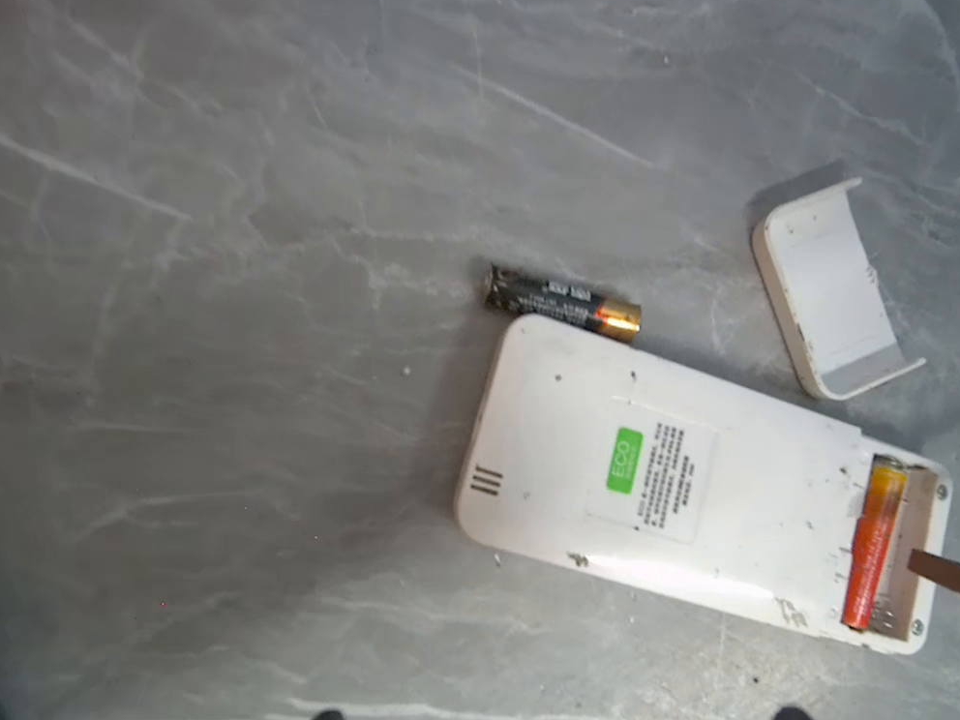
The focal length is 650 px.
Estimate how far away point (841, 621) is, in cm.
18.0
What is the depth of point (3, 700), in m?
0.150
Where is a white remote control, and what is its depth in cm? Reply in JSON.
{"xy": [661, 471], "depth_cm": 17.1}
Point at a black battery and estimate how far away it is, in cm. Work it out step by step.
Pixel: (562, 299)
Edges: (486, 283), (641, 324)
Size in pixels = sqrt((641 - 486)**2 + (324 - 283)**2) = 160 px
Actual size ~ 4.4 cm
Distance = focal length * actual size / size in pixels = 650 * 4.4 / 160 = 17.9 cm
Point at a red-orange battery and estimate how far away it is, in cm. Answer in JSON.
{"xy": [874, 541], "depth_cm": 18.2}
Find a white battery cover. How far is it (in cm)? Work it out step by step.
Pixel: (828, 289)
Edges: (800, 196), (867, 391)
Size in pixels = sqrt((867 - 800)**2 + (391 - 196)**2) = 206 px
Actual size ~ 5.9 cm
Distance = focal length * actual size / size in pixels = 650 * 5.9 / 206 = 18.6 cm
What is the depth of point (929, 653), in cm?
19.8
